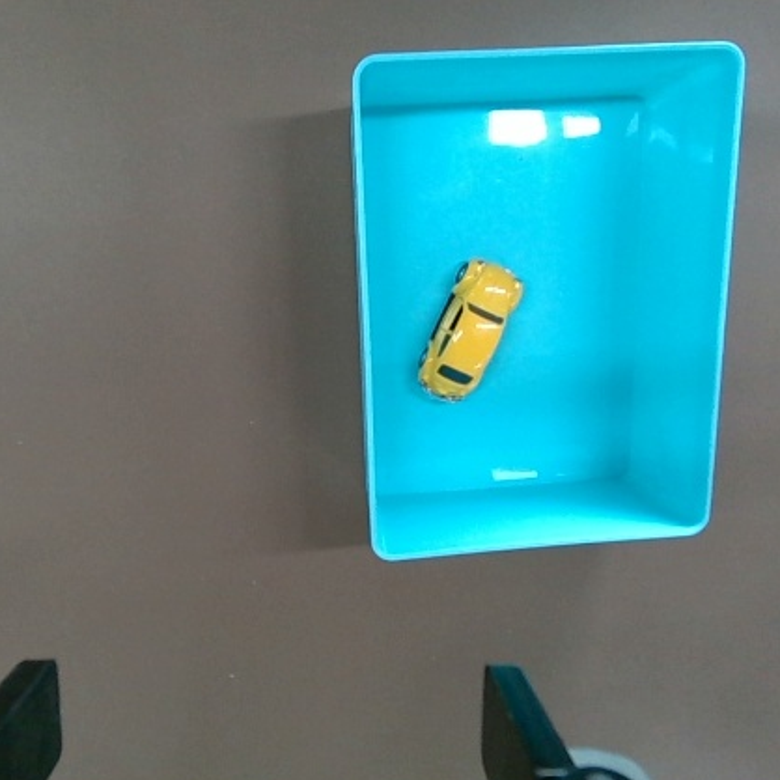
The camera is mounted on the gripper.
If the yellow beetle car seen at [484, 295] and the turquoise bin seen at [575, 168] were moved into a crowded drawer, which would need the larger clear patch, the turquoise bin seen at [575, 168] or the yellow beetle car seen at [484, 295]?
the turquoise bin
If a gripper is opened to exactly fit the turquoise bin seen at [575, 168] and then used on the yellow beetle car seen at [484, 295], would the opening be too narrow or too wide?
too wide
